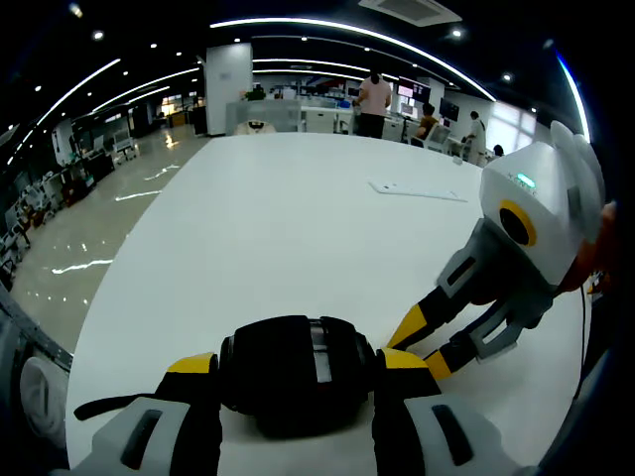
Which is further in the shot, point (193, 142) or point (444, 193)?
point (193, 142)

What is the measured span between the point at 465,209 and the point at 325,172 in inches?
13.87

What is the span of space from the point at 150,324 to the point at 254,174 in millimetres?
356

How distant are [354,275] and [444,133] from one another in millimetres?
3292

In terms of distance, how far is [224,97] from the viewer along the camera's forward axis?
3943 millimetres

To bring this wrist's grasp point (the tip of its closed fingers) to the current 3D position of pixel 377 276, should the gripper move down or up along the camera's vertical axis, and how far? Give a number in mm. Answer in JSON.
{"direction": "up", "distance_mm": 30}

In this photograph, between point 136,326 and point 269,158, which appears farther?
point 269,158

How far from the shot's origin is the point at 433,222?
324mm

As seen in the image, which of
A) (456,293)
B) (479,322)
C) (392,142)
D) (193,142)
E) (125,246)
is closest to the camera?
(479,322)

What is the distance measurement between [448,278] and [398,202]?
265 millimetres

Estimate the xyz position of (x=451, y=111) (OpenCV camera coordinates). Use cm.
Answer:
(290.2, -275.6, 270.3)

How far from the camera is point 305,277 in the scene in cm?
22.0

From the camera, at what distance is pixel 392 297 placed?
20.4 cm

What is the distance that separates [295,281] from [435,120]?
11.079 feet

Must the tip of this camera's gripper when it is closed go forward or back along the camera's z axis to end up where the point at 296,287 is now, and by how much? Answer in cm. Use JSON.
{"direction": "forward", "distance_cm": 9.4}

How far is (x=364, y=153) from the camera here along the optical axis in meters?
0.61

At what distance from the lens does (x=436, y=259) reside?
0.25 metres

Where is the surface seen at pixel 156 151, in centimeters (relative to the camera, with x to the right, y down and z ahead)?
(-337.6, -225.6, 349.3)

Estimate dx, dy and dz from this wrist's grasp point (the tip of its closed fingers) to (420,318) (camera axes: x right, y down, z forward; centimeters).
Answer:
(8.4, -0.6, 2.3)

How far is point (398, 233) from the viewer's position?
288mm

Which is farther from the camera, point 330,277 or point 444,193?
point 444,193

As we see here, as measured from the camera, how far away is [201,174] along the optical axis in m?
0.42

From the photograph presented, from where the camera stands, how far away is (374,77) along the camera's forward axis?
6.731 ft

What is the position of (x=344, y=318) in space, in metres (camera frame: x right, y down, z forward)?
(0.036, 0.063, 0.184)

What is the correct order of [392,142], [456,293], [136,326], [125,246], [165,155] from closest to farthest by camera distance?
[456,293], [136,326], [125,246], [392,142], [165,155]

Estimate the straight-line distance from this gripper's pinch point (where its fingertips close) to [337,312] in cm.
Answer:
7.8

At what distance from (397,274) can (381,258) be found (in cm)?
3.0
